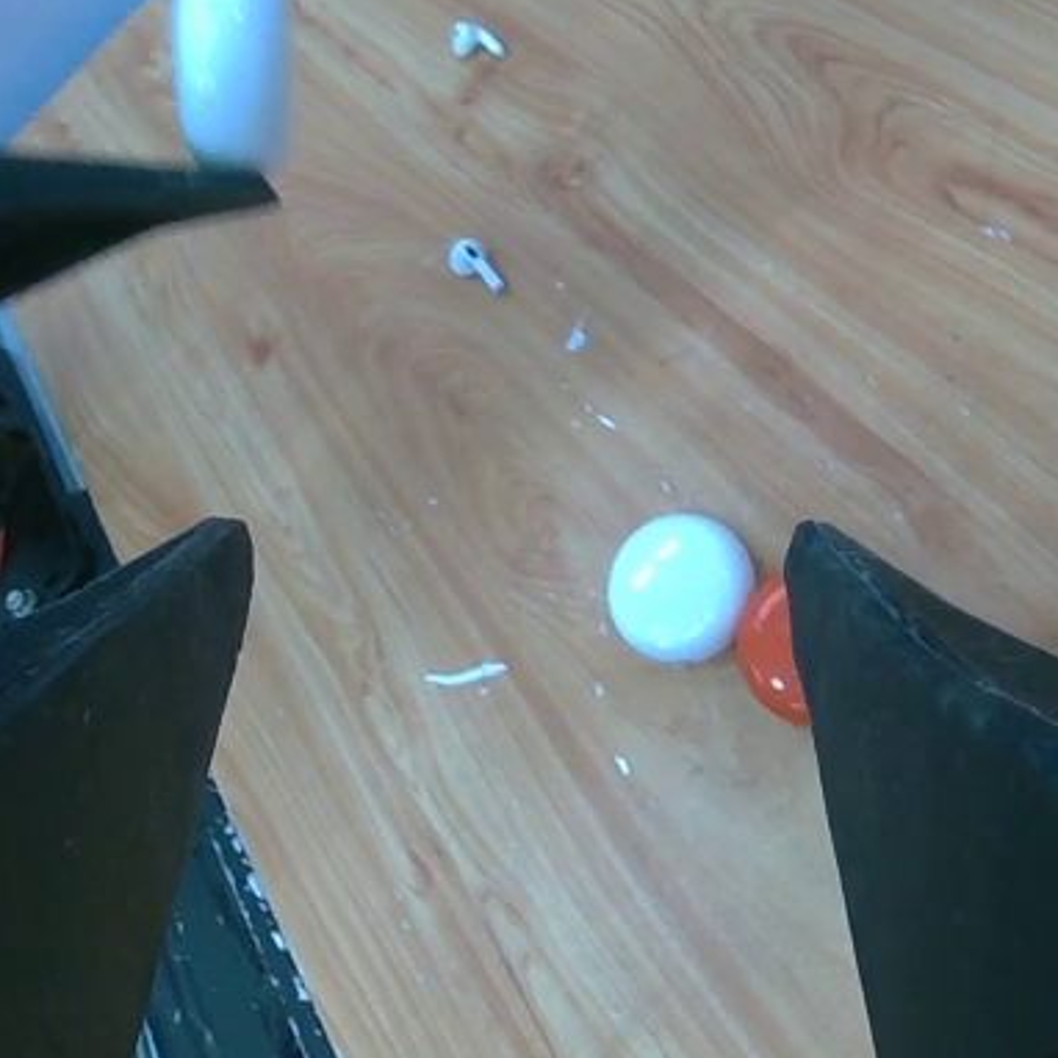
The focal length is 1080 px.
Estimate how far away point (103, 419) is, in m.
0.556
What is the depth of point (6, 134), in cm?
74.9
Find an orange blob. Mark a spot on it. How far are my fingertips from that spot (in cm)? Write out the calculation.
Where the fingertips would meet: at (515, 550), depth ~ 14.9 cm
Orange blob: at (765, 635), depth ~ 32.4 cm
Ahead = object depth - fingertip depth = 32.4 - 14.9 = 17.5 cm
Right of the fingertips ~ 6.7 cm
Down from the fingertips ~ 4.9 cm
Straight-line distance = sqrt(ahead**2 + right**2 + down**2) = sqrt(17.5**2 + 6.7**2 + 4.9**2) = 19.4 cm
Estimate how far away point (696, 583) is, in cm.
34.2
